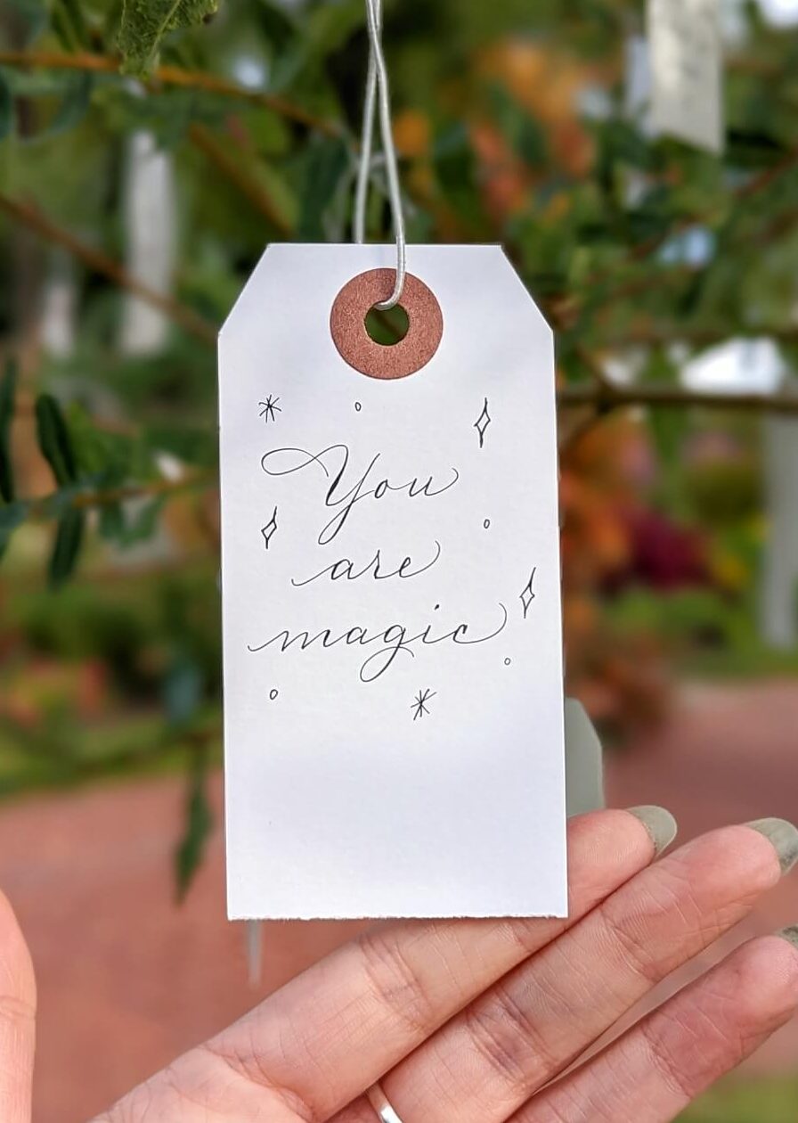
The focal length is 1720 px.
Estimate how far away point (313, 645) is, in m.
0.246
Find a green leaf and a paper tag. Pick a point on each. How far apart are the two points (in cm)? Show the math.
Green leaf: at (193, 826), depth ~ 33.5 cm
Paper tag: at (393, 593), depth ~ 24.5 cm
Gap across the image ~ 6.1 cm
Depth gap = 33.5 - 24.5 = 9.0 cm
Distance = sqrt(gap across the image**2 + depth gap**2) = sqrt(6.1**2 + 9.0**2) = 10.9 cm
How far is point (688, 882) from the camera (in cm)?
25.4
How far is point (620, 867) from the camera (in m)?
0.255
